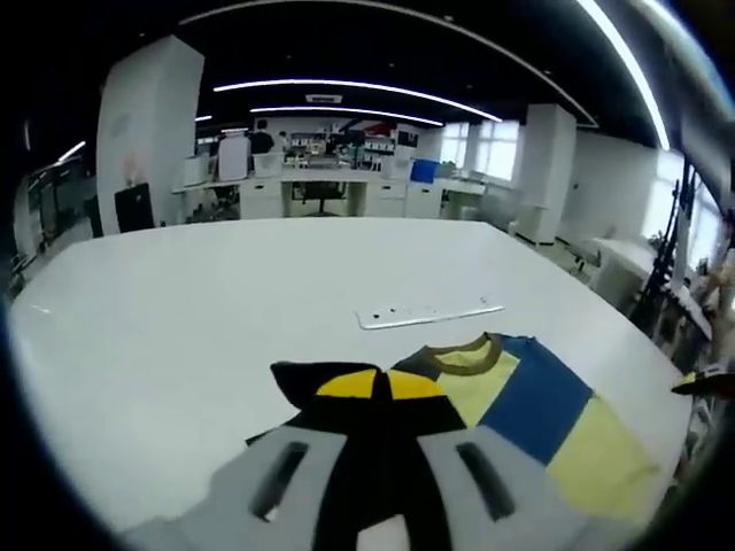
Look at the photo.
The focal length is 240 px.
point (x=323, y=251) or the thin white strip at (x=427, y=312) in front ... The thin white strip at (x=427, y=312).
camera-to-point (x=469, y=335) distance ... 0.372 m.
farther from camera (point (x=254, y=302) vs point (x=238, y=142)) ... Point (x=238, y=142).
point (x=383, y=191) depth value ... 2.244 m.
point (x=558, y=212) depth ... 3.580 m.
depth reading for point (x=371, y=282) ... 0.498 m.
